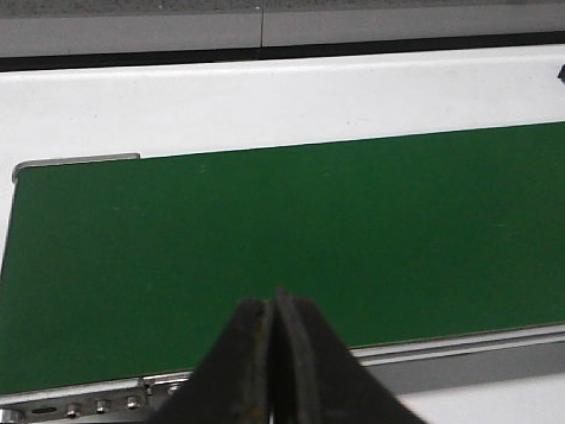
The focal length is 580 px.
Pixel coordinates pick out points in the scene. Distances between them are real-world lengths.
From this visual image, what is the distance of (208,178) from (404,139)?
13.7cm

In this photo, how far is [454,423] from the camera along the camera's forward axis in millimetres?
352

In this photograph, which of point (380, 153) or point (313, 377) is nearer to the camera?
point (313, 377)

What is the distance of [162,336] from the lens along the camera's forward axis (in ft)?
0.997

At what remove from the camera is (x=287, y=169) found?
0.381 m

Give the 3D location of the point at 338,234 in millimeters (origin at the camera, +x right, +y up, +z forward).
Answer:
(34, -14, 350)

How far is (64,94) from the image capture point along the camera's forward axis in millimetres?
514

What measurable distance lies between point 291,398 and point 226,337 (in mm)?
14

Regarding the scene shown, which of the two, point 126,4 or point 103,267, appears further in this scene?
point 126,4

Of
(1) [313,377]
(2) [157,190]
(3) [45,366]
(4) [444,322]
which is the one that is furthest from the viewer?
(2) [157,190]

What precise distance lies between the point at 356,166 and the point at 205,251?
0.117m

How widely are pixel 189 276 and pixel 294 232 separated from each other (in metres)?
0.068

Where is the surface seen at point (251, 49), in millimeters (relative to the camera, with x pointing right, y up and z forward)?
(-30, 156, 556)

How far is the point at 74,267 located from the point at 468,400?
24.8 cm

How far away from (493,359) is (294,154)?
0.570 ft

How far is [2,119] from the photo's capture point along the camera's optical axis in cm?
49.0

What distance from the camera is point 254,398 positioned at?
0.251 ft

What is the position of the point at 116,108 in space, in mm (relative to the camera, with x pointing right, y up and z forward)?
(-145, 90, 505)

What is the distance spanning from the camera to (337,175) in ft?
1.244

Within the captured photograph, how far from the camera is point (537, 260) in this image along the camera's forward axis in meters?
0.344

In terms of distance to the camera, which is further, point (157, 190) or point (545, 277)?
point (157, 190)

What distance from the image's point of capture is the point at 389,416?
2.85 inches

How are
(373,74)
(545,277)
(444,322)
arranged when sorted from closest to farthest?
1. (444,322)
2. (545,277)
3. (373,74)
